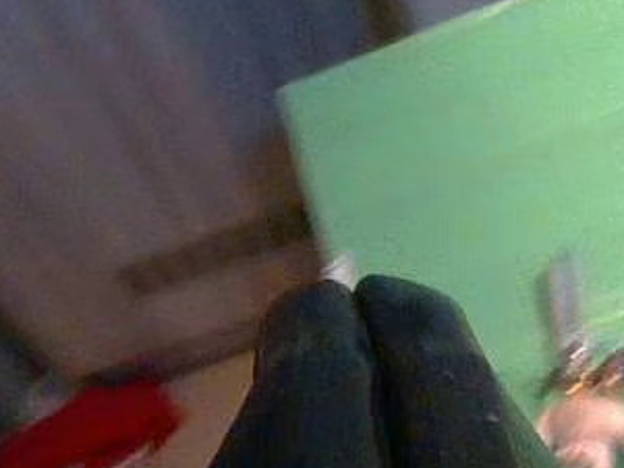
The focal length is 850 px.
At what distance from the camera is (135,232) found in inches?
34.67

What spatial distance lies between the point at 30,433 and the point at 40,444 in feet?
0.071

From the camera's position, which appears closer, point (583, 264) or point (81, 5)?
point (583, 264)

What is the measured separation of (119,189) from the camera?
33.33 inches

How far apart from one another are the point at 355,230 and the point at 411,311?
388mm

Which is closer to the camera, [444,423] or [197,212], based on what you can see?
[444,423]

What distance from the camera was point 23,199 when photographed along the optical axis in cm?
83.3

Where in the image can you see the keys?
[606, 386]

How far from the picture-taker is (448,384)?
0.238ft

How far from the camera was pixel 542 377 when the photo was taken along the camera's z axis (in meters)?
0.367

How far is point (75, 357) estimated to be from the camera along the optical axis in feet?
3.193

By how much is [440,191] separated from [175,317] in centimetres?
55.2

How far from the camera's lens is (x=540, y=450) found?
0.071m

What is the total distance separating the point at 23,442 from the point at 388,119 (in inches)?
26.64

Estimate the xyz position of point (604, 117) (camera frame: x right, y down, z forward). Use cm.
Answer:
(16.3, -6.5, 48.0)

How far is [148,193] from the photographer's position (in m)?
0.856

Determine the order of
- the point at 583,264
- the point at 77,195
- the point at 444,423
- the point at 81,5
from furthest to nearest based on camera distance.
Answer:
1. the point at 77,195
2. the point at 81,5
3. the point at 583,264
4. the point at 444,423

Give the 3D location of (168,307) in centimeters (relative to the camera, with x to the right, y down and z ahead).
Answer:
(-16.2, 8.3, 95.3)
